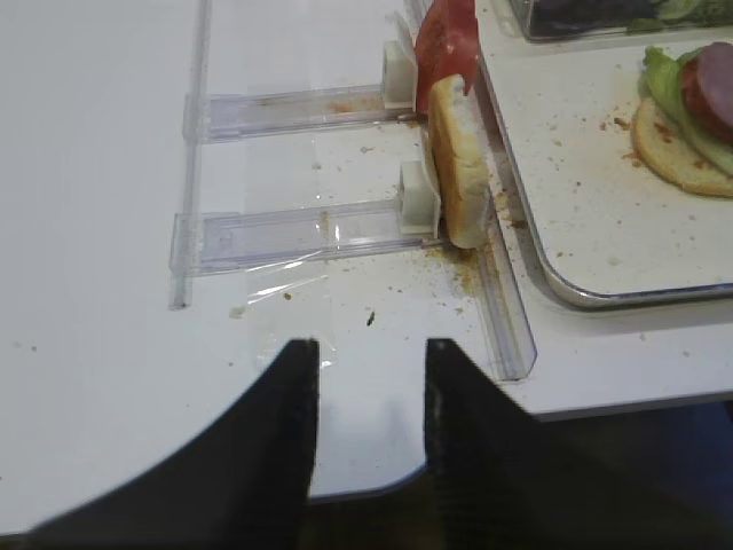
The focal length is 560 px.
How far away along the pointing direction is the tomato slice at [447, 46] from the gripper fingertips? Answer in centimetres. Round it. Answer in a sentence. The approach-axis offset between the TCP and the tomato slice at [447, 46] is 25 cm.
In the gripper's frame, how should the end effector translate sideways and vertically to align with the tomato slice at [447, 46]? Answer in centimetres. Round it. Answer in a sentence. To line the gripper up with the tomato slice at [447, 46] in its own frame, it should move 5 cm to the right and 6 cm up.
